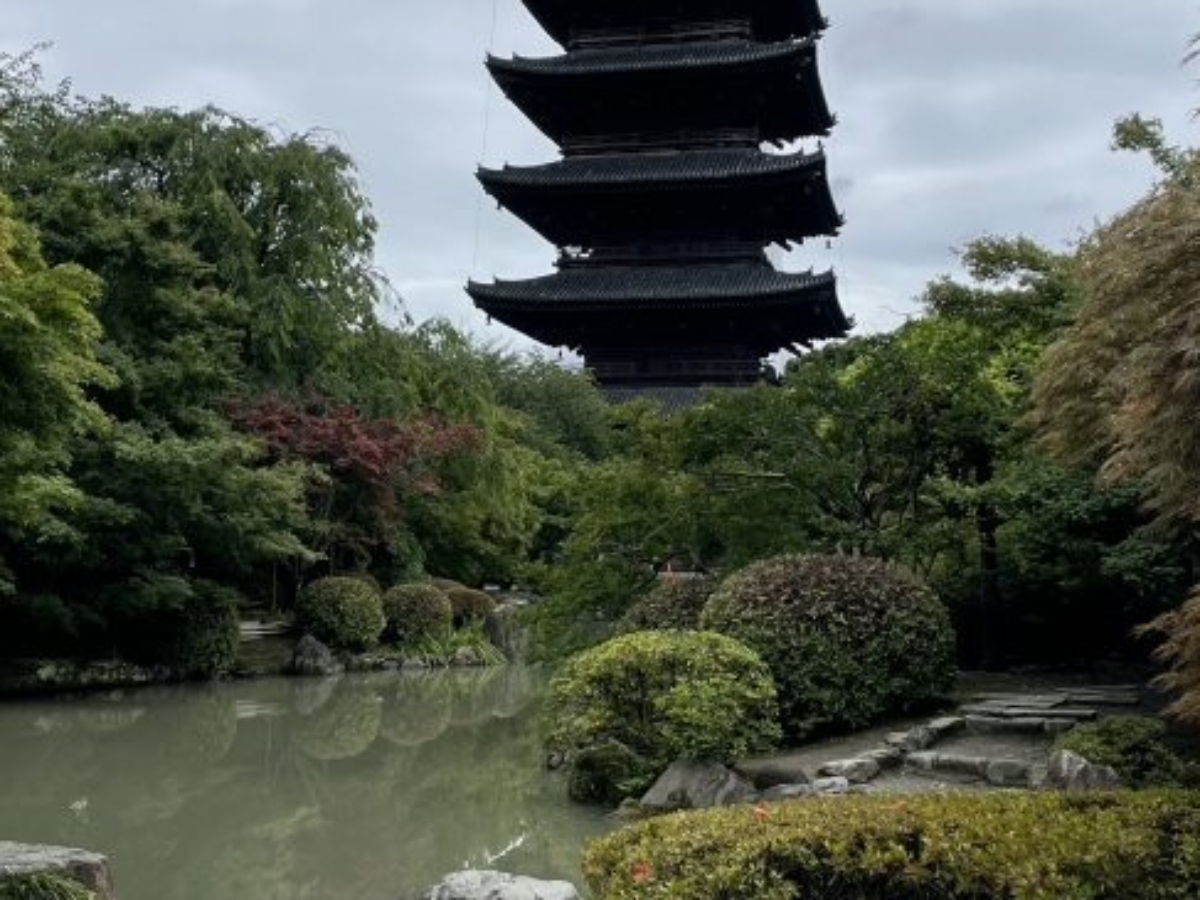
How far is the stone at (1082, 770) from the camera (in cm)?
707.4
